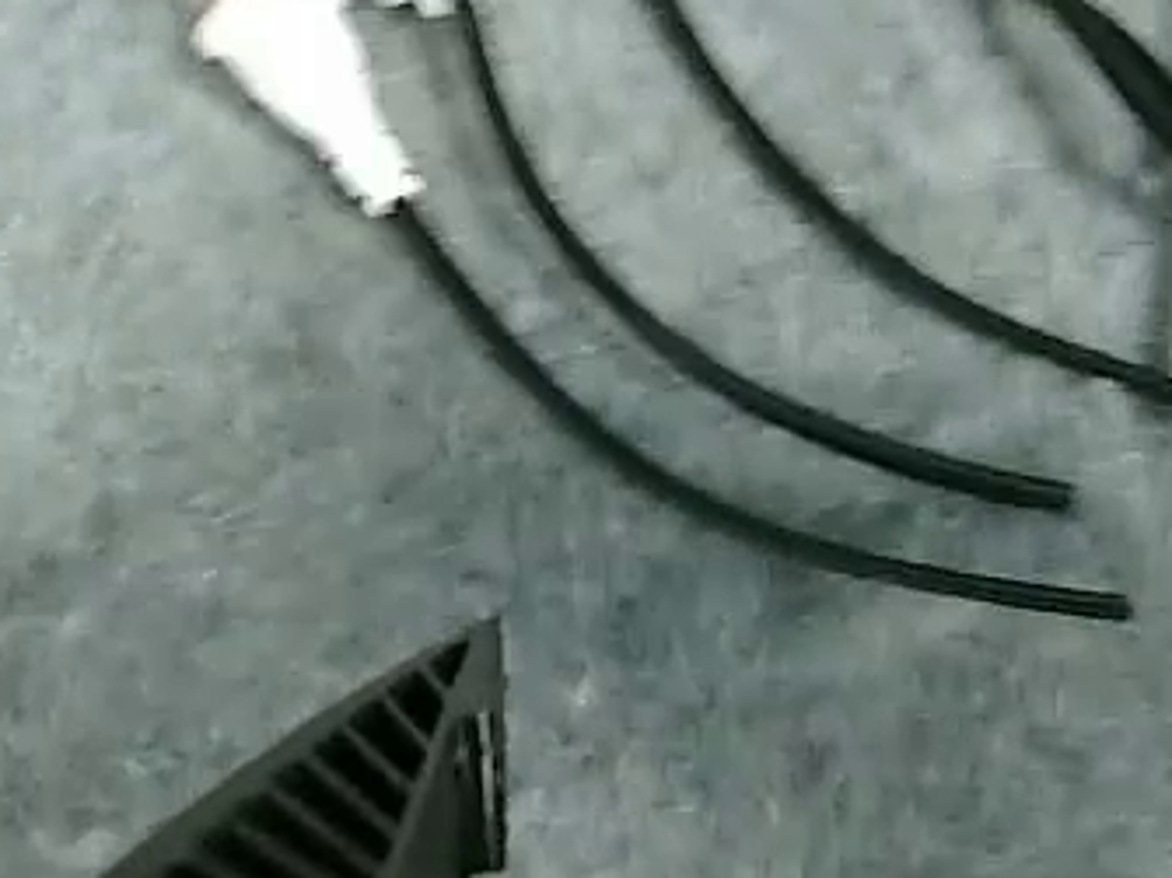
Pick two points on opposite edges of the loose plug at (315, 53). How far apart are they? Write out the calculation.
Physical size: about 2.1 cm
Opposite edges: (263, 110), (349, 18)
Apparent size = sqrt((349 - 263)^2 + (110 - 18)^2) = 126 px
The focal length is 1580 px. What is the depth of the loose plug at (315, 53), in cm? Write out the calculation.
Depth = focal length * physical size / apparent size = 1580 * 2.1 / 126 = 26.3 cm
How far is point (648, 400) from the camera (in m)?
0.235
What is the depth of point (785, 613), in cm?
22.5
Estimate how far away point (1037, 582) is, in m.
0.220
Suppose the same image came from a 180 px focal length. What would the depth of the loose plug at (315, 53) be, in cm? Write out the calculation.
Depth = focal length * physical size / apparent size = 180 * 2.1 / 126 = 3.0 cm
